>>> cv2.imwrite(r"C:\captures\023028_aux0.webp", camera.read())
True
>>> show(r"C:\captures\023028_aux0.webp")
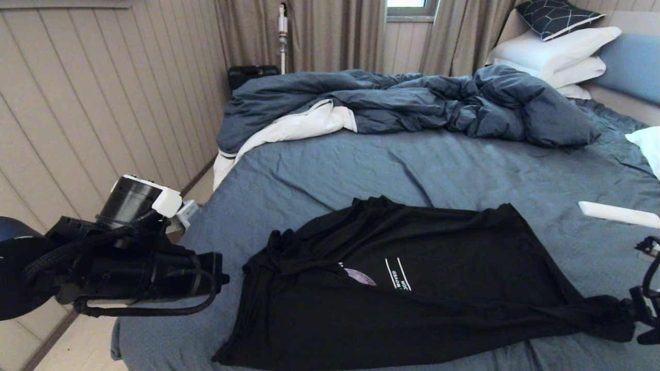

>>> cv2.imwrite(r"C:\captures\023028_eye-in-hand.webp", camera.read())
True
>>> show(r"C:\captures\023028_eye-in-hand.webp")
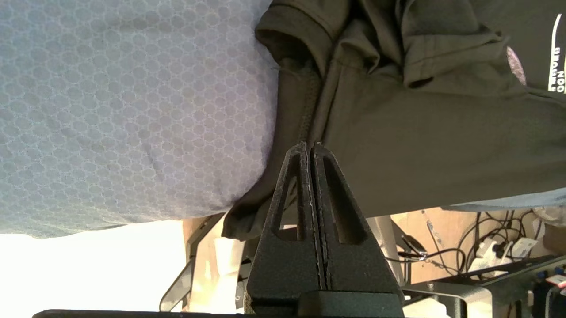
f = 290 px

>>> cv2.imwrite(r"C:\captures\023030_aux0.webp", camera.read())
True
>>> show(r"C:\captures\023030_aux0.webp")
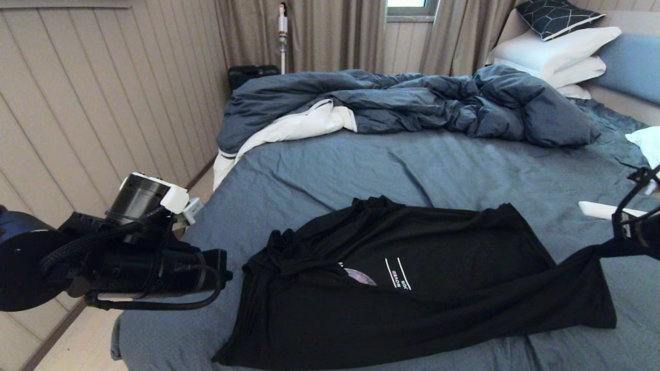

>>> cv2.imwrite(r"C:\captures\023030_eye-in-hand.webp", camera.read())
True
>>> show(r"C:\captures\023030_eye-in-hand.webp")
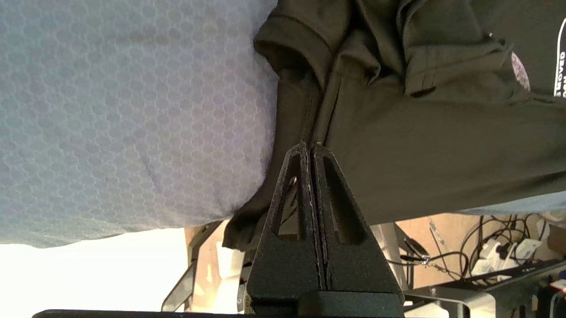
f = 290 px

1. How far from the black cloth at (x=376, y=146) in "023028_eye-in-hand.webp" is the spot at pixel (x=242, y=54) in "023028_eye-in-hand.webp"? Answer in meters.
I get 0.116 m.
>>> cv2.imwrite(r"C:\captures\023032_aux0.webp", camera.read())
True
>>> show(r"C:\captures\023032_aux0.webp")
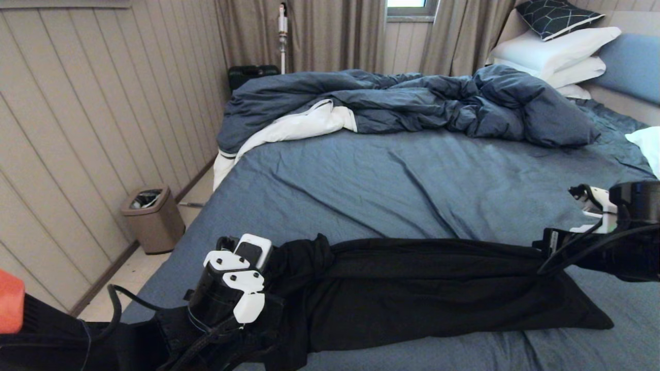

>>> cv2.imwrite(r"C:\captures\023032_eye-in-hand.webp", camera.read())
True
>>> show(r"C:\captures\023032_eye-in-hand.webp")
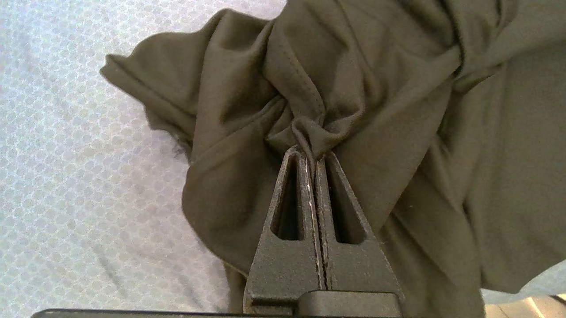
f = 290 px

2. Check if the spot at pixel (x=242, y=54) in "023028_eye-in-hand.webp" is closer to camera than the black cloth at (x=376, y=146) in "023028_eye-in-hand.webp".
yes
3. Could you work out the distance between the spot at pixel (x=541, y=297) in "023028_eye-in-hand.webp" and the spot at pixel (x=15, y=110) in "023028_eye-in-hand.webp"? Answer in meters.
~0.659 m
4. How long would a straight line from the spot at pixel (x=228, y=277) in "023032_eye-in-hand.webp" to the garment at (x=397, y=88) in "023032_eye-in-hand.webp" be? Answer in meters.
Estimated: 0.140 m.
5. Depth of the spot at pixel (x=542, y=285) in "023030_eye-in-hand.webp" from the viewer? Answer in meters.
It's roughly 0.447 m from the lens.
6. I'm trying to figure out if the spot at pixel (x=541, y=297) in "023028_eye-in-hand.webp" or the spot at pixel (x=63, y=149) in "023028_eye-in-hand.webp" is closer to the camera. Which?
The spot at pixel (x=63, y=149) in "023028_eye-in-hand.webp" sits closer.
